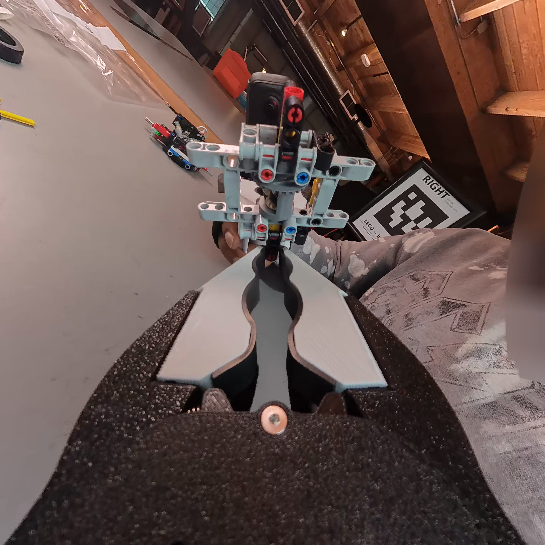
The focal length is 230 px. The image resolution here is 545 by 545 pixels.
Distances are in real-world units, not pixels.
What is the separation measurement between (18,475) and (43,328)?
2.69 inches

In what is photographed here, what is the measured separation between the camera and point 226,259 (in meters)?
0.325

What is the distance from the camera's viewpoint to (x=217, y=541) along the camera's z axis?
37 mm

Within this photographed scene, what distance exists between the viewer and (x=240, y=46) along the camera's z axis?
4.393 meters

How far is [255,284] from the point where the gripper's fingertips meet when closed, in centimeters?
5.4

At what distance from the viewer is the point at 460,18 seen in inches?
104.47

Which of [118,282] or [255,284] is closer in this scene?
[255,284]

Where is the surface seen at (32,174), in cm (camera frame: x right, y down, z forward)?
(-19.1, -7.8, 18.2)

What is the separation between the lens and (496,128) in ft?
11.180

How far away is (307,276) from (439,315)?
0.244m

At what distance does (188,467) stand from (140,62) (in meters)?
0.719

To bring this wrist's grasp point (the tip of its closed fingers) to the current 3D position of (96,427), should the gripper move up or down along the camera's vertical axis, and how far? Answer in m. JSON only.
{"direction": "down", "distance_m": 0.051}

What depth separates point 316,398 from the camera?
0.072 meters

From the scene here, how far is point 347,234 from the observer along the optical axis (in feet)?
3.025

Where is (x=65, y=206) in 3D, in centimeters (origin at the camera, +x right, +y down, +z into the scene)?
(-16.9, -5.4, 18.7)

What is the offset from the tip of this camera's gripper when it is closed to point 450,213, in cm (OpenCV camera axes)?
(53.0, -16.3, 53.0)

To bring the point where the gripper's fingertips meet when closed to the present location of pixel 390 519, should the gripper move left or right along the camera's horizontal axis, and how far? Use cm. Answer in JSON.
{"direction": "right", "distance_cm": 2.0}

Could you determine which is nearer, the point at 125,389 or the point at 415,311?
the point at 125,389

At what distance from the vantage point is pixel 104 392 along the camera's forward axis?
6.1cm

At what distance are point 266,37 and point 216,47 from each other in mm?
1168

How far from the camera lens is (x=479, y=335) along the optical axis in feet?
0.758

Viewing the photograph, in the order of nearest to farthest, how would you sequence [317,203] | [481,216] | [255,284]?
[255,284]
[317,203]
[481,216]

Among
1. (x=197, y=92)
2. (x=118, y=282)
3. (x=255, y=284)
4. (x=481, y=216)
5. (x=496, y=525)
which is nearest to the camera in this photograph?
(x=496, y=525)

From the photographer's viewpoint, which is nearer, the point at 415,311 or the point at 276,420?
the point at 276,420

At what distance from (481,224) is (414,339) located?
18.202 feet

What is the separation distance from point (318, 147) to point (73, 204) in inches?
8.31

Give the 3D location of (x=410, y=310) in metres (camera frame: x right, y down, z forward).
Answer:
(0.175, 0.049, 0.290)
